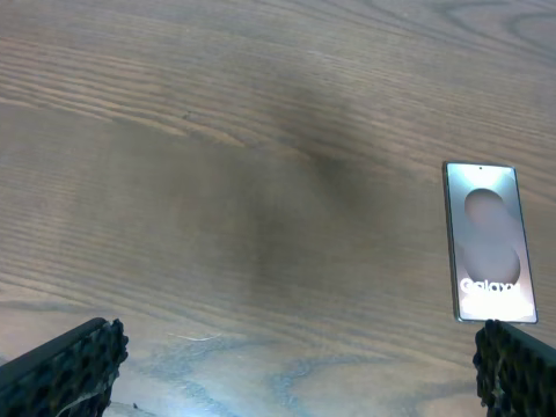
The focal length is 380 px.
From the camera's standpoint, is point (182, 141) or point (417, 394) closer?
point (417, 394)

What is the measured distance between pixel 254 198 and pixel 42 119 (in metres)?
0.236

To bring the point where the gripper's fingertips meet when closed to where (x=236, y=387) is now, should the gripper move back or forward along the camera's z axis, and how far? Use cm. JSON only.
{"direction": "forward", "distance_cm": 22.5}

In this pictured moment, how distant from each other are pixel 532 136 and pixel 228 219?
13.97 inches

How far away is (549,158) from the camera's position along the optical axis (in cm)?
40.3

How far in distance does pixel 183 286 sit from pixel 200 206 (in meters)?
0.078

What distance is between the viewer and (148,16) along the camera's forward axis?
0.454 meters

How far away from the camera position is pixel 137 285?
1.139ft

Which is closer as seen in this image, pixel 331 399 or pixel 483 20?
pixel 331 399

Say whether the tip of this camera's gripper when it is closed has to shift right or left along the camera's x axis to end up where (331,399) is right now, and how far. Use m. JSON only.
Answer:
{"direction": "right", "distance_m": 0.041}

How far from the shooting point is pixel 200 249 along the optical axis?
1.179 ft

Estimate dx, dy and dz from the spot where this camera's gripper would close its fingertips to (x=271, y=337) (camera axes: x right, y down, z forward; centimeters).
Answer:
(-1.0, 8.0, 23.9)

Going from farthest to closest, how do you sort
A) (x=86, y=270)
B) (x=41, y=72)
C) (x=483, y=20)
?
(x=483, y=20), (x=41, y=72), (x=86, y=270)

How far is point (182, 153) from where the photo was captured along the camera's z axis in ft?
1.289

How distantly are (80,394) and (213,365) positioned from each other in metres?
0.257

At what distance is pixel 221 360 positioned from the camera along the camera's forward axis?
327mm

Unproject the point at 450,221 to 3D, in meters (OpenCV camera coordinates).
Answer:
(0.175, 0.014, 0.373)

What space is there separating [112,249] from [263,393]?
0.188m

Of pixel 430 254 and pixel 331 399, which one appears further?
pixel 430 254

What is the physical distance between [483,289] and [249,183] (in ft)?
0.825

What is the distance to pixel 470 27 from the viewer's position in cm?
46.5

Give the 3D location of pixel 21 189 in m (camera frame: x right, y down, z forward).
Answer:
(-0.247, -0.018, 0.375)

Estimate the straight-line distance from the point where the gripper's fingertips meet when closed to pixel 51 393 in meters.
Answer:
0.053

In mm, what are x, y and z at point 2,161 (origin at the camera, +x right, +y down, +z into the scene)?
(-271, -46, 385)

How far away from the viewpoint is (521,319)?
342 mm

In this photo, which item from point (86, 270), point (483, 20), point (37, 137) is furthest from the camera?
point (483, 20)

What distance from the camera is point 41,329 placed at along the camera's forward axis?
0.333 metres
